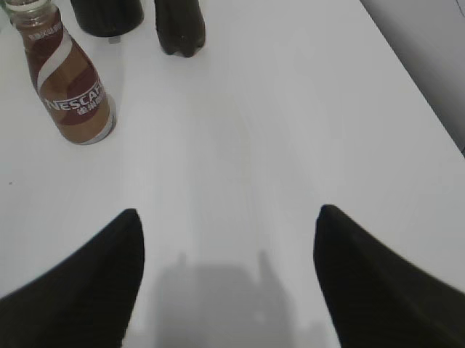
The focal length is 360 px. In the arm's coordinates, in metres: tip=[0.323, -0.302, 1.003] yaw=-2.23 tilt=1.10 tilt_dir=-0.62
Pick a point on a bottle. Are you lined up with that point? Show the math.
Bottle: pixel (67, 83)
Where the gripper would land, going straight down: (248, 343)
Offset right in the image ≈ -0.141 m
Offset up in the image ≈ 0.187 m
Image right, in the arm's axes = (cos(yaw), sin(yaw)) = (cos(-2.23), sin(-2.23)) = (-0.612, -0.790)
Image up, in the arm's axes = (-sin(yaw), cos(yaw)) = (0.790, -0.612)
Move = offset right · image right + offset up · image up = -0.141 · (-0.612, -0.790) + 0.187 · (0.790, -0.612) = (0.234, -0.003) m
New position = tip + move = (0.323, -0.302) + (0.234, -0.003) = (0.557, -0.305) m
Distance to move = √(0.234² + (-0.003)²) = 0.234 m
Lined up (within 0.02 m)? 0.234 ≥ 0.02, so no
